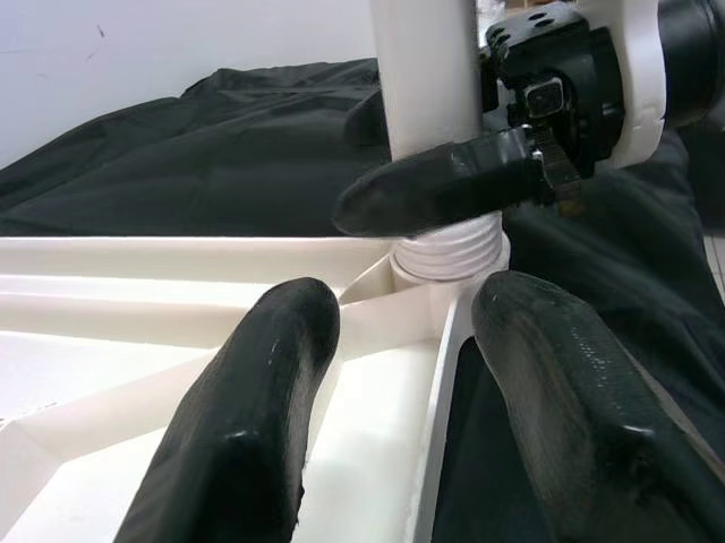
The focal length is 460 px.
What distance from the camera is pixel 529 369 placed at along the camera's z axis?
71 mm

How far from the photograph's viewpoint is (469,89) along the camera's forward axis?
0.155m

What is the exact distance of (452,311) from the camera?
0.586ft

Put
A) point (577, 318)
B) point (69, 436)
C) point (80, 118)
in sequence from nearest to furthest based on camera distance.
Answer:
point (577, 318), point (69, 436), point (80, 118)

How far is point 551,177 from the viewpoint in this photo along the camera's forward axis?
0.451 ft

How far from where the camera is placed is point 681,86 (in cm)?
14.0

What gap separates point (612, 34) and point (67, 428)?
247 millimetres

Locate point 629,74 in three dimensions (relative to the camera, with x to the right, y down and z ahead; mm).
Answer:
(80, -60, 137)

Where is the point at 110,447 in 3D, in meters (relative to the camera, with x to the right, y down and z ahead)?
(-0.109, 0.076, 0.198)

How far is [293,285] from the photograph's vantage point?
0.095 meters

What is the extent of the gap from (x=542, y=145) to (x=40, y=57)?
0.566 m

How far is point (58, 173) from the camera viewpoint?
39.6 cm

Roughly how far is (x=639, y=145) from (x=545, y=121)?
3.0cm

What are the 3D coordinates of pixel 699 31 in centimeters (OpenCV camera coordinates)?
(10.2, -7.3, 13.8)

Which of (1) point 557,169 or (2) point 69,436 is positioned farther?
(2) point 69,436

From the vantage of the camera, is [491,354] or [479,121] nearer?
[491,354]

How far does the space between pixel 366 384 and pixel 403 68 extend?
0.395 ft

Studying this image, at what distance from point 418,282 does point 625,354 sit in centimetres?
12.2

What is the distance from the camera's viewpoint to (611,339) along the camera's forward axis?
0.067m

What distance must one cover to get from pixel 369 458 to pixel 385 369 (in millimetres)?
47

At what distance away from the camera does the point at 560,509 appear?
0.065m

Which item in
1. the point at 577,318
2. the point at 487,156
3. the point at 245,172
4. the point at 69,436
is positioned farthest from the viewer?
the point at 245,172

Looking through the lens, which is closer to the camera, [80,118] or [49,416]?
[49,416]
